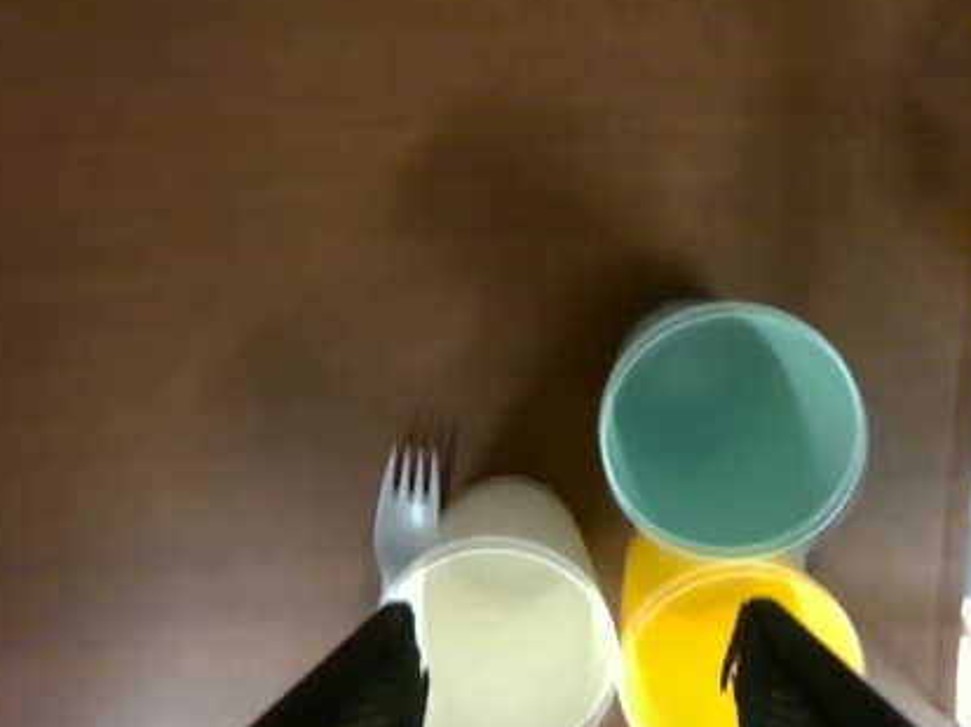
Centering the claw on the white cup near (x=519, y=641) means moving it 2.2 centimeters left and 12.1 centimeters down.
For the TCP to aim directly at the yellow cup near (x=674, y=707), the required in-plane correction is 3.0 centimeters right and 14.2 centimeters down.
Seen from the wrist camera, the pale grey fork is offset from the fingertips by 7.1 centimeters left.
